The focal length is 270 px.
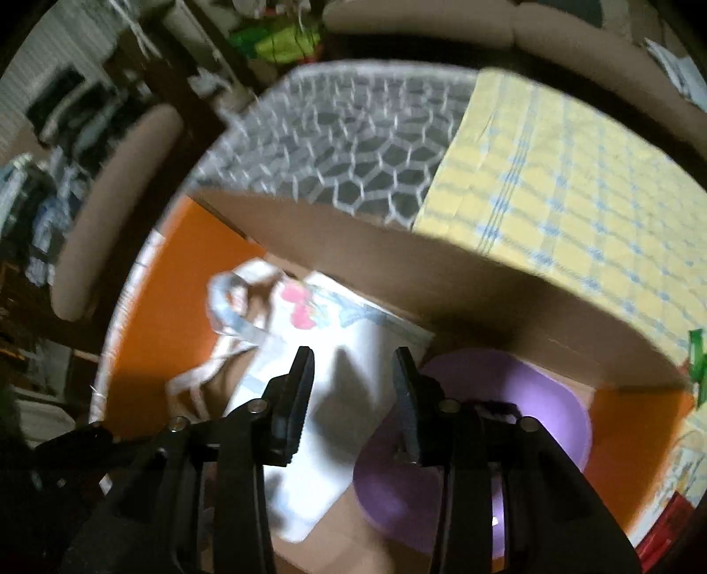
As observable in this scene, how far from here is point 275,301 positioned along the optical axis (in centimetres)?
20.8

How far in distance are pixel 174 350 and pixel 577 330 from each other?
0.818 feet

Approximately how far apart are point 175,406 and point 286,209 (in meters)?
0.186

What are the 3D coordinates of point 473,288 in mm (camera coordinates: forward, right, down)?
(107, 51, 1)

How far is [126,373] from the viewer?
0.457 feet

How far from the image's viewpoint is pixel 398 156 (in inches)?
9.14

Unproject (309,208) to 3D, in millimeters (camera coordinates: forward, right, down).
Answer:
(113, -18, -34)

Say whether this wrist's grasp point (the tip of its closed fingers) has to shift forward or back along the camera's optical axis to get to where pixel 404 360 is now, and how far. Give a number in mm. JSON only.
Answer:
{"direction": "back", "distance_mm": 25}

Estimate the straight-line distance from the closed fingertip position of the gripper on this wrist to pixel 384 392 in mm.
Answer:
50

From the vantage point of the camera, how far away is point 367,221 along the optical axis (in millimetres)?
102

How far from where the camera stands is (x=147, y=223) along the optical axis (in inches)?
25.36

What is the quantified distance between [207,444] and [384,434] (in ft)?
0.337

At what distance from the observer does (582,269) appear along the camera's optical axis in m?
0.152

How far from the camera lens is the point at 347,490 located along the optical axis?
0.490 ft

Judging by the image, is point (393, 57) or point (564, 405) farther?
point (393, 57)

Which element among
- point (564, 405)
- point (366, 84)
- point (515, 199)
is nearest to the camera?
point (564, 405)

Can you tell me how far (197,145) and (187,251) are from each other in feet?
2.532

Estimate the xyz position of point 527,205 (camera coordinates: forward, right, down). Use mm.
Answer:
(180, 142, -66)

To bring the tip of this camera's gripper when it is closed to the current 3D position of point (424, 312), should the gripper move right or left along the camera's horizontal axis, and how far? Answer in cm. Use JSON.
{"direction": "right", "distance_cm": 4.4}

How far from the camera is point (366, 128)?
25.6 cm

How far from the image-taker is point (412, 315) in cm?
17.4

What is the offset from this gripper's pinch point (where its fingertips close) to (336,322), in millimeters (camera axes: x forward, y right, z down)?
(58, -11, -12)

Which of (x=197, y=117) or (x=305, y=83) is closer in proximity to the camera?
(x=305, y=83)

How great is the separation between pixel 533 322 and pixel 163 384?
0.818 ft

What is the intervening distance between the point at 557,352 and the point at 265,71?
62.68 inches

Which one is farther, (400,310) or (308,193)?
(308,193)

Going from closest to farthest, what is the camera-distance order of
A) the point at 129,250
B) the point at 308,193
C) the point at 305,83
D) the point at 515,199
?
the point at 515,199, the point at 308,193, the point at 305,83, the point at 129,250
